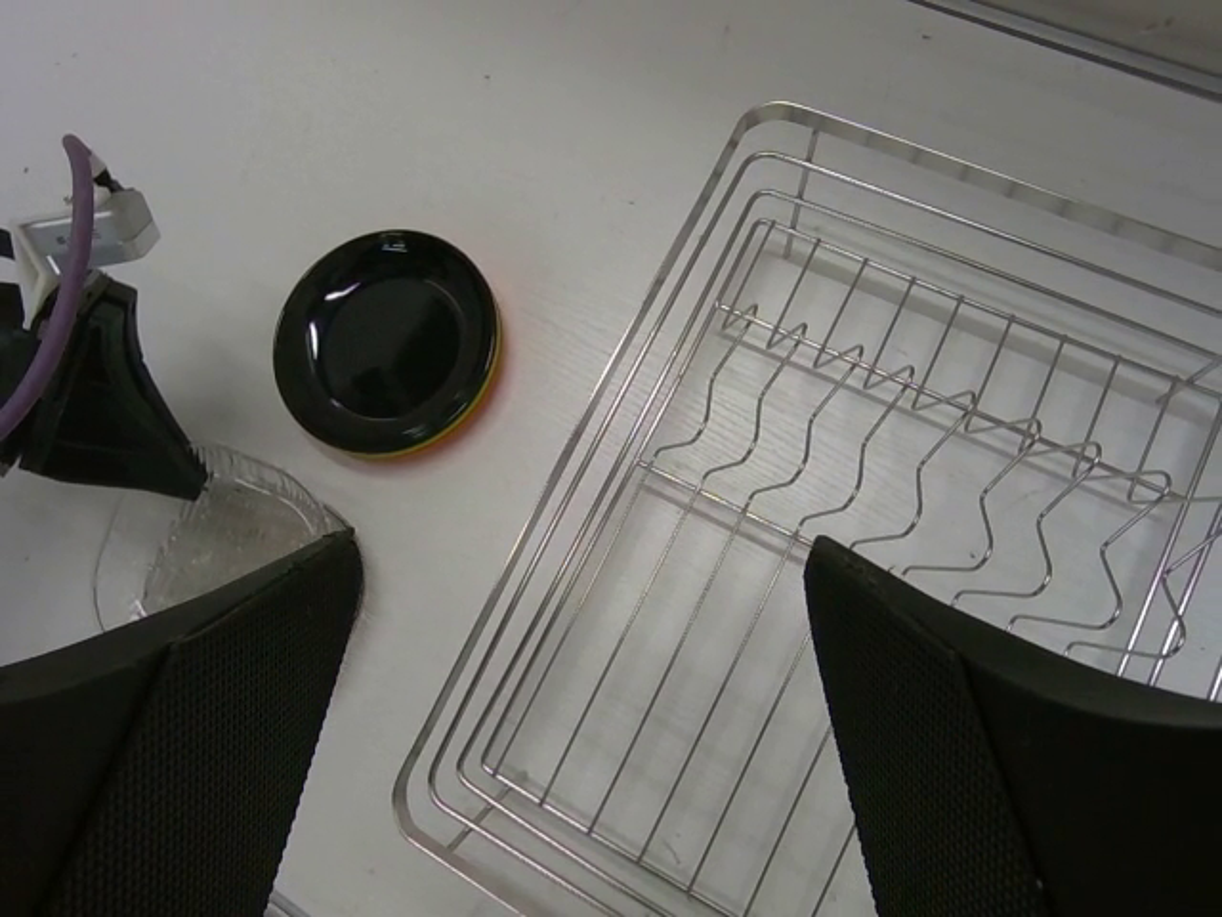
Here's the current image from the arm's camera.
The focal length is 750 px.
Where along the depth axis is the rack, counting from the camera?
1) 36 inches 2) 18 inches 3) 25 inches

2

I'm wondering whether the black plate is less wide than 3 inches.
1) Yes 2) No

2

